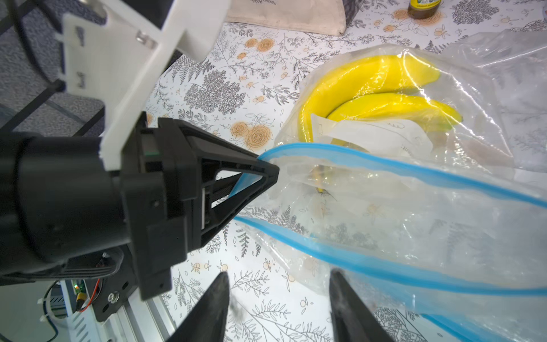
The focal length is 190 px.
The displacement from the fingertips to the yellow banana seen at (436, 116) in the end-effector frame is 17.6cm to the right, 4.4cm up and 15.5cm forward.
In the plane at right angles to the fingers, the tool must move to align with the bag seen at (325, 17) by 9.1cm to the right and 17.2cm up.
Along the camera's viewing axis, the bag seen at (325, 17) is 36.6cm out.
